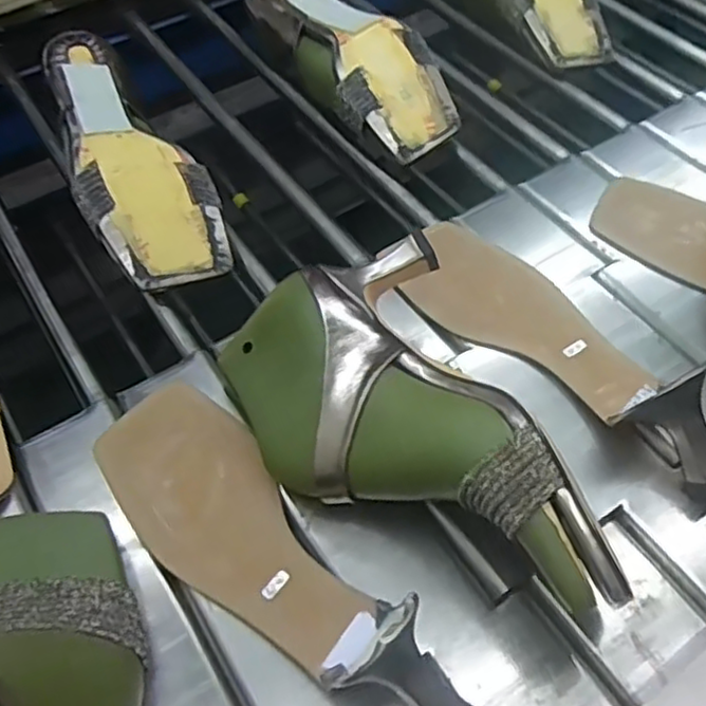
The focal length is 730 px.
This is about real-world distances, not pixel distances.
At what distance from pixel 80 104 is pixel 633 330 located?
0.406 m

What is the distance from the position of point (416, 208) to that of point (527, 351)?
0.149m

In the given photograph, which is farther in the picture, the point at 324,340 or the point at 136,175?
the point at 136,175

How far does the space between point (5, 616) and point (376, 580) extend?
170 millimetres

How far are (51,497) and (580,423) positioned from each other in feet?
0.979

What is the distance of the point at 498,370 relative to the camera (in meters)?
0.439

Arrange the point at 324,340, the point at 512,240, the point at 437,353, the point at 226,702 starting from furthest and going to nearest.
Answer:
the point at 512,240, the point at 437,353, the point at 324,340, the point at 226,702

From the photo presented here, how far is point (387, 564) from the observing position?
0.370m

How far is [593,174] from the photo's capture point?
54.3 centimetres

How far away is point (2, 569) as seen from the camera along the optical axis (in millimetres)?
338

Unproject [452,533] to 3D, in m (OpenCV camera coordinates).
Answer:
(0.052, 0.094, 0.379)

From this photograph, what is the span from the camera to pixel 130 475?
397 millimetres

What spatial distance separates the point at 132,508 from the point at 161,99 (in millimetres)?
519

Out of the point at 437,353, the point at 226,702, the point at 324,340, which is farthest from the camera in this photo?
the point at 437,353

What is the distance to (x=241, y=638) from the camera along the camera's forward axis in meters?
0.345

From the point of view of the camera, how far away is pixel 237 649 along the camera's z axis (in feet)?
1.126

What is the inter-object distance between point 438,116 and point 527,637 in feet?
1.241

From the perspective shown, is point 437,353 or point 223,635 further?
point 437,353

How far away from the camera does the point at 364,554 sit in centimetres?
37.5

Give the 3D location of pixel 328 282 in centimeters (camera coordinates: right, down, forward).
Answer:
(-1.4, -3.9, 39.8)

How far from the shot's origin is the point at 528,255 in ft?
1.646

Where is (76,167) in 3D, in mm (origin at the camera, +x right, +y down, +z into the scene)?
(-178, -120, 468)
